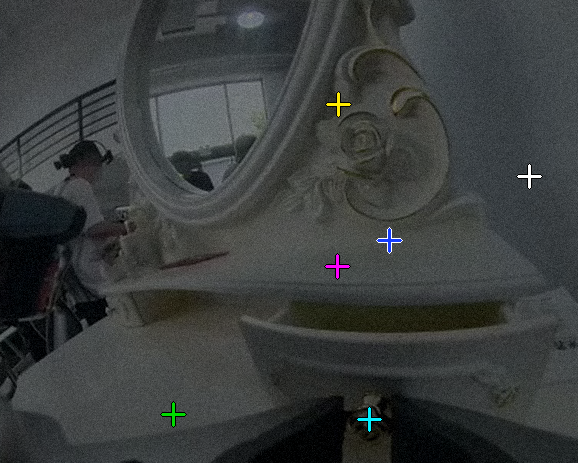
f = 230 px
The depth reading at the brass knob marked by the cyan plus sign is 3 in.
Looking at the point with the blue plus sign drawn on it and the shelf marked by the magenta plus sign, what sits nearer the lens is the shelf marked by the magenta plus sign.
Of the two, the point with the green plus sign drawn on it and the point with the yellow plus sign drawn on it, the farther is the point with the yellow plus sign drawn on it.
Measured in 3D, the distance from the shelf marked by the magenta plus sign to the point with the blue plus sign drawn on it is 3 in.
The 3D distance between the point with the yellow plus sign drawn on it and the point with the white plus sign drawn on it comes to 13 in.
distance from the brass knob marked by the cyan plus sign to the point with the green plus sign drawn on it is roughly 8 in
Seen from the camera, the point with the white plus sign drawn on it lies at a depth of 10 in.
